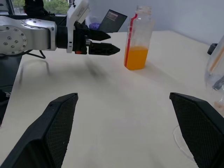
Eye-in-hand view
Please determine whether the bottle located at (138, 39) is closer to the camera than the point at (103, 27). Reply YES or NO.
YES
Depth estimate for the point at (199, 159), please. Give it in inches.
2.8 inches from the camera.
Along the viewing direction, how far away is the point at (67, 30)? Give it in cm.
Somewhere near 30.2 centimeters.
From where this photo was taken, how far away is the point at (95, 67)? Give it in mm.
390 millimeters.
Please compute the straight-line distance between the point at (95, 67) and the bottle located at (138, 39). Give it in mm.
About 139 millimeters.
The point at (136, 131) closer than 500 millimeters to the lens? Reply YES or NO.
YES
